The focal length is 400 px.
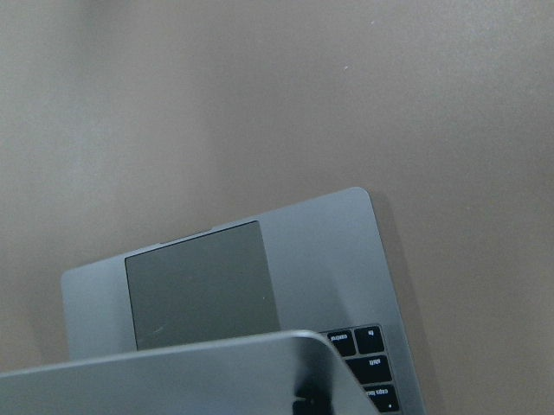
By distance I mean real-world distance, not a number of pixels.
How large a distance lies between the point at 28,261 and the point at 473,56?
44.7cm

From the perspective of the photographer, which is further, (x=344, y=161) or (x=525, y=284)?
(x=344, y=161)

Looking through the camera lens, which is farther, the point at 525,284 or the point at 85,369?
the point at 525,284

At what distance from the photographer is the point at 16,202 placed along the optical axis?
0.432 metres

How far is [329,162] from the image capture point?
0.294m

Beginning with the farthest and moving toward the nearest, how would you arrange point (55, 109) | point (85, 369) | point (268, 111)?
point (55, 109)
point (268, 111)
point (85, 369)

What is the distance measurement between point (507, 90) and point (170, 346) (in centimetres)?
30.8

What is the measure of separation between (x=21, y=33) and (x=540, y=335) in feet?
1.865

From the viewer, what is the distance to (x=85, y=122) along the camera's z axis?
0.399 metres

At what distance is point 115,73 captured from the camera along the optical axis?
38.8 cm

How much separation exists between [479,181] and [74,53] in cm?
40.1

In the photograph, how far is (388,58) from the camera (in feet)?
0.926

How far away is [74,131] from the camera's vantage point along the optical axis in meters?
0.404

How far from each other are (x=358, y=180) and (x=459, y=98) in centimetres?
8.3

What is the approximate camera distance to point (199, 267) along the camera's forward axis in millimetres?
322

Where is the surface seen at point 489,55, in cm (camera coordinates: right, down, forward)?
(13.6, -9.7, 25.6)

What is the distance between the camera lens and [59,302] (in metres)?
0.395

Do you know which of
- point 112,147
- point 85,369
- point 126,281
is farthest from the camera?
point 112,147

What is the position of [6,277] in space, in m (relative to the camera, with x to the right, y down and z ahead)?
(-0.293, 0.077, 0.430)

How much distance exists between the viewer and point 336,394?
14.9cm

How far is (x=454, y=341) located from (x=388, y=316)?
42mm

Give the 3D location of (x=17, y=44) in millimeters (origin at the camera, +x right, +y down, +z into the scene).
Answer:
(-297, -185, 455)

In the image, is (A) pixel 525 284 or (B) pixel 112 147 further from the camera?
(B) pixel 112 147
